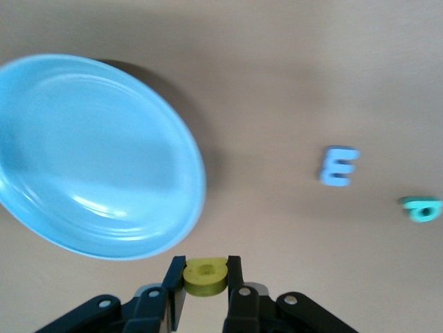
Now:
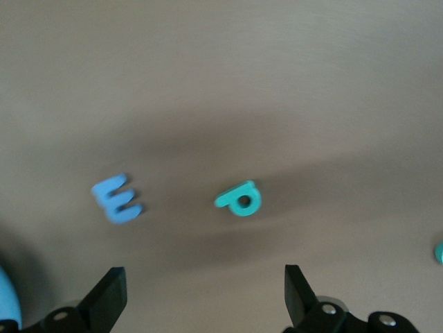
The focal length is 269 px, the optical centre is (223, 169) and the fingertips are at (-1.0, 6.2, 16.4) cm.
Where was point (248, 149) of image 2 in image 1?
out of view
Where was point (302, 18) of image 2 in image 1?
out of view
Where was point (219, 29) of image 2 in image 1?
out of view
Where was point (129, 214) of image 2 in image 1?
[337, 182]
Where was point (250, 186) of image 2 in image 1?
[440, 205]
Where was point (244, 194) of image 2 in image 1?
[432, 208]
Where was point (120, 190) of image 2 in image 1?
[348, 162]
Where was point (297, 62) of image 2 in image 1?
out of view
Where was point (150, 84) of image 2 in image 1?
out of view
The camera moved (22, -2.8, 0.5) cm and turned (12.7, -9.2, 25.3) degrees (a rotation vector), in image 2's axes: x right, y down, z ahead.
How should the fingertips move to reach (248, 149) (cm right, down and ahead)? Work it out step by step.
Same point in image 1: out of view, so can't triangulate
Depth by eye ~ 20.1 cm
Right of the camera = (x - centre x) * depth / focal length = (248 - 223) * 20.1 / 269 = 1.9 cm
Down from the camera = (y - centre y) * depth / focal length = (149 - 169) * 20.1 / 269 = -1.5 cm
Offset = (right, down, depth) - fingertips = (1.9, -1.5, 20.1) - (-1.0, 6.2, 16.4) = (2.9, -7.7, 3.7) cm
Between the fingers? no
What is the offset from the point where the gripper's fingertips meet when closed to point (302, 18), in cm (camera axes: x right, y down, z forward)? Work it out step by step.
Same point in image 1: out of view, so can't triangulate
Depth by eye ~ 17.4 cm
Right of the camera ~ 5.2 cm
Down from the camera ~ -9.9 cm
Offset = (right, down, depth) - fingertips = (5.2, -9.9, 17.4) - (-1.0, 6.2, 16.4) = (6.2, -16.1, 1.0) cm
Between the fingers? no
